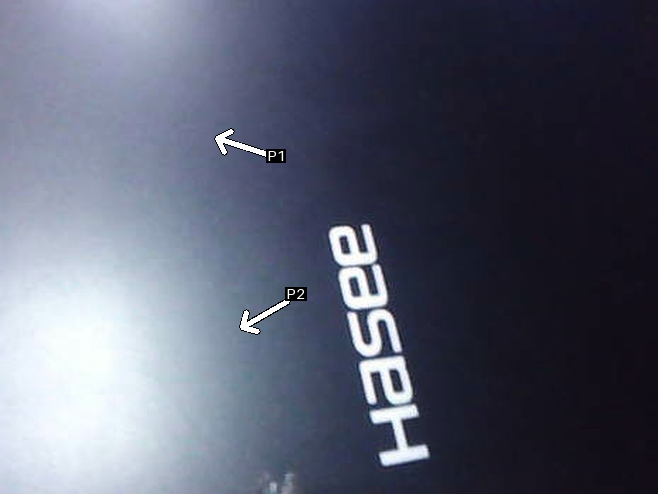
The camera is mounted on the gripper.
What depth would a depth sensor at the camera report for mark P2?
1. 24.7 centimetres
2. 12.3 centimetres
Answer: 2
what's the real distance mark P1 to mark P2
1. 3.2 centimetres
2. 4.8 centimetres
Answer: 2
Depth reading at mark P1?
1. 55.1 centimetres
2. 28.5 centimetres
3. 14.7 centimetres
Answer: 3
